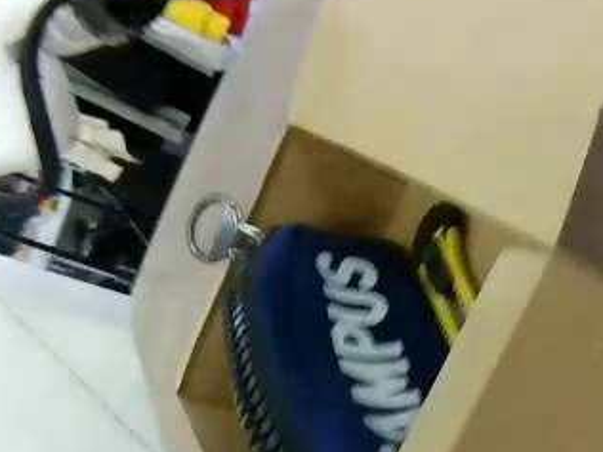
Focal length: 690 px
What distance separates pixel (579, 313) from the camera, in mm? Tell me briefly. Answer: Around 212 millimeters.
Quick one: depth of pixel (563, 124), in mm? Tell me briefly. Answer: About 212 millimeters from the camera.
Can you tell me whether pixel (35, 143) or pixel (256, 386) is closer to the camera? Tell me briefly. Answer: Pixel (256, 386), I think.
Depth estimate for pixel (252, 231), please. Answer in mm. Answer in a sentence. Answer: Pixel (252, 231) sits about 397 millimeters away.
What's the z-distance of pixel (319, 323) from the camera, in mm? Tell me briefly. Answer: Estimated at 330 millimeters.
